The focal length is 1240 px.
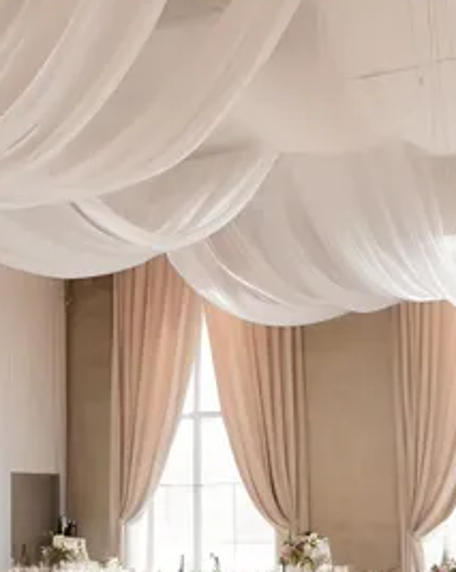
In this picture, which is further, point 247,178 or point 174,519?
point 174,519

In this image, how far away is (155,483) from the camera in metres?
16.4

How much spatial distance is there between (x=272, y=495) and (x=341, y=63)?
8563 millimetres

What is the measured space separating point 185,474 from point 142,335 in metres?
1.97

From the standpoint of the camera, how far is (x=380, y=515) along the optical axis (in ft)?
49.2

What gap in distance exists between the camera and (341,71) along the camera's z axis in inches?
311

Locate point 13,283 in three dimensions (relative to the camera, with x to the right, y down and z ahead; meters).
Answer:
(-2.88, -0.03, 16.54)

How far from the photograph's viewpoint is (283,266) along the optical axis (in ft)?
35.0

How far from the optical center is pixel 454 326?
48.5ft

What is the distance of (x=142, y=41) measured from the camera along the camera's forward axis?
216 inches

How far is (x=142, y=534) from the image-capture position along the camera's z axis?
1671cm

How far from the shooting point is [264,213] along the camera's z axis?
10.2 metres

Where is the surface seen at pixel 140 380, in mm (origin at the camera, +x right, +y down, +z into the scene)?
(-1182, 1265, 16615)

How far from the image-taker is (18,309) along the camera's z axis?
16.5 meters

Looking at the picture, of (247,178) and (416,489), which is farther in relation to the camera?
(416,489)

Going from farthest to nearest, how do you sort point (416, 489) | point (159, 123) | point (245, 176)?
point (416, 489), point (245, 176), point (159, 123)

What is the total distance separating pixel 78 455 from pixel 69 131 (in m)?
11.7

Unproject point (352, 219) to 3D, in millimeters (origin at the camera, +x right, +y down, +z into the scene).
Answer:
(967, -519, 9688)

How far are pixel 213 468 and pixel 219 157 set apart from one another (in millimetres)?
8701

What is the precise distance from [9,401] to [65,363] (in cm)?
145

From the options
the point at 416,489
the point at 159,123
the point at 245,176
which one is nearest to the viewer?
the point at 159,123

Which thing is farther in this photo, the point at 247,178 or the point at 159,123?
the point at 247,178

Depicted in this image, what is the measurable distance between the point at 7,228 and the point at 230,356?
288 inches
